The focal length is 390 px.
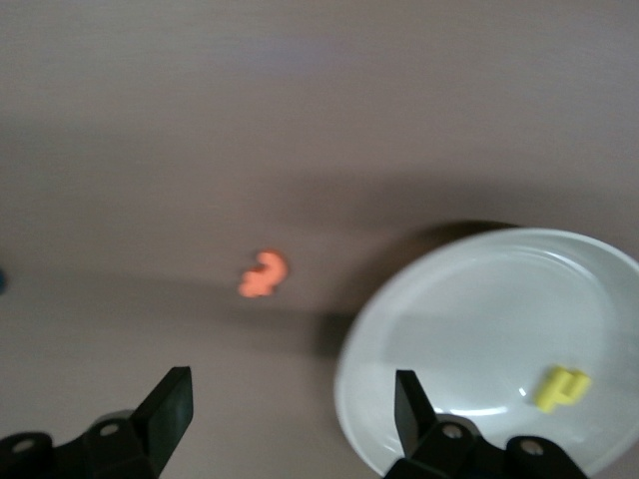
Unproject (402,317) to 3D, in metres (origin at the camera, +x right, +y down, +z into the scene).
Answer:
(0.049, 0.046, 0.233)

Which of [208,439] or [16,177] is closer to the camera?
[16,177]

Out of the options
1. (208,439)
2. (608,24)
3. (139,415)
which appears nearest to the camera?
(139,415)

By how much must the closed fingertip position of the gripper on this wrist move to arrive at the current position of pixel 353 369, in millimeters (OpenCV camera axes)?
(30, 18, 70)

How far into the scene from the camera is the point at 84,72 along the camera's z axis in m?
0.192

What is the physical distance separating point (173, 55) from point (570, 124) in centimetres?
20.9

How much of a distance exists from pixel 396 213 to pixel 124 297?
6.73 inches

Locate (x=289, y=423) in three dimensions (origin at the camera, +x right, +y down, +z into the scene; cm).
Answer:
(-2.3, 12.7, 26.7)

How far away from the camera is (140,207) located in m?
0.215

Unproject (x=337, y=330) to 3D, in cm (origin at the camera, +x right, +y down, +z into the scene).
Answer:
(1.0, 5.6, 24.3)

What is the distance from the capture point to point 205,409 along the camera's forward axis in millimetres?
263

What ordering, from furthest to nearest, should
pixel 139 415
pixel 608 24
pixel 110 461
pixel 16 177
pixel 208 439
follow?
1. pixel 208 439
2. pixel 16 177
3. pixel 608 24
4. pixel 139 415
5. pixel 110 461

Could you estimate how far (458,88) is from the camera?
19.7 cm

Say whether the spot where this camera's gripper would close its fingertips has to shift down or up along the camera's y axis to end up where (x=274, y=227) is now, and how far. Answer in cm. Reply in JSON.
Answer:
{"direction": "up", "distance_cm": 6.8}

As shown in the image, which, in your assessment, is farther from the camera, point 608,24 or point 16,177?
point 16,177

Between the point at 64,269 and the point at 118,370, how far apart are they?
0.075 meters

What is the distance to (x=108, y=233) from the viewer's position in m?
0.220

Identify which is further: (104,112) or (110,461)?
(104,112)

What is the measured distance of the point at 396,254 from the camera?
0.226m

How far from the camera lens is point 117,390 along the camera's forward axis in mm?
257

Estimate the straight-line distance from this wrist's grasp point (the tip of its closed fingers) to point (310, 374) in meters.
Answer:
0.094

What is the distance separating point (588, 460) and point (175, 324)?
285mm

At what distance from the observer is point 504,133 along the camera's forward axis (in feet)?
0.671

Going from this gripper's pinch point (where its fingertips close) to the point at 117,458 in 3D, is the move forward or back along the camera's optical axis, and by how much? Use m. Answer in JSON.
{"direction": "back", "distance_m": 0.067}

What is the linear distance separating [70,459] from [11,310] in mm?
182

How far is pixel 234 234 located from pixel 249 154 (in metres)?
0.046

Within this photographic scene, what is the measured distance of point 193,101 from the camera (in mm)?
198
